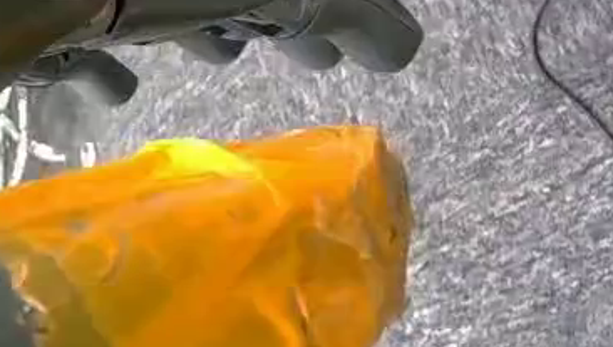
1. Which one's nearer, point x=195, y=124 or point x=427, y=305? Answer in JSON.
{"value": "point x=427, y=305"}
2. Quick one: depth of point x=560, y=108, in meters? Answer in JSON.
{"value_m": 0.55}
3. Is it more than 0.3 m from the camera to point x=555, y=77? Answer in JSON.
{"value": true}
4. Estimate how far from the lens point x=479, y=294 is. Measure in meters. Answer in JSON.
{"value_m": 0.59}
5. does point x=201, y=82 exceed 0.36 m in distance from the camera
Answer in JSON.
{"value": true}
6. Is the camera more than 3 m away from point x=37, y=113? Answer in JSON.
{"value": false}
